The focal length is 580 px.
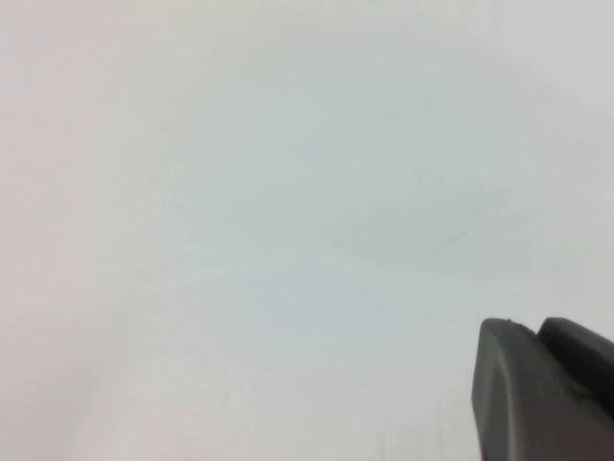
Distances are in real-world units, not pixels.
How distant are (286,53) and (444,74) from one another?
9.8cm

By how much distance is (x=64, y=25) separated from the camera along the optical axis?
399 millimetres

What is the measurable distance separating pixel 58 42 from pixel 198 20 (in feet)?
0.319

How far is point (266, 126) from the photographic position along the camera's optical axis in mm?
358

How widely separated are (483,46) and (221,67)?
0.161m

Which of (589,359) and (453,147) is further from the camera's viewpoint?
(453,147)

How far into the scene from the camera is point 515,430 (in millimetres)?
74

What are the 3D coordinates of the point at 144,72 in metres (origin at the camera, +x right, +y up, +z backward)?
(-0.103, 0.111, -0.381)

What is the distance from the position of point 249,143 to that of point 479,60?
0.145m

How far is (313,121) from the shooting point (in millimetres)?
354

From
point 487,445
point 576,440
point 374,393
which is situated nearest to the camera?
point 576,440

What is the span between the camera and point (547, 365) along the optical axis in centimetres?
9.1

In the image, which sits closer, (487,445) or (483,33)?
(487,445)

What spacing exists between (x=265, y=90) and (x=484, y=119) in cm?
13.3

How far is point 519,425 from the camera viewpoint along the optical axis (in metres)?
0.074

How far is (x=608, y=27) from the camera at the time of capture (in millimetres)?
340

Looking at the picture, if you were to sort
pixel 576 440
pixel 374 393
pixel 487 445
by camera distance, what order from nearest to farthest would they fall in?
pixel 576 440 → pixel 487 445 → pixel 374 393

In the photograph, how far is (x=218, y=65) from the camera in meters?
0.373

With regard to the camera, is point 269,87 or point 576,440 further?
point 269,87

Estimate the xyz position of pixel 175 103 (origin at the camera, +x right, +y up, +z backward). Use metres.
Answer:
(-0.082, 0.089, -0.372)

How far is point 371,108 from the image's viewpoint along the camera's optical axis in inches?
13.81

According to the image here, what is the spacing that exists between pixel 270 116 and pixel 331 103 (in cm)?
3.9

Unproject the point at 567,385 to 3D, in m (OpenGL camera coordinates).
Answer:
(0.038, -0.021, -0.085)
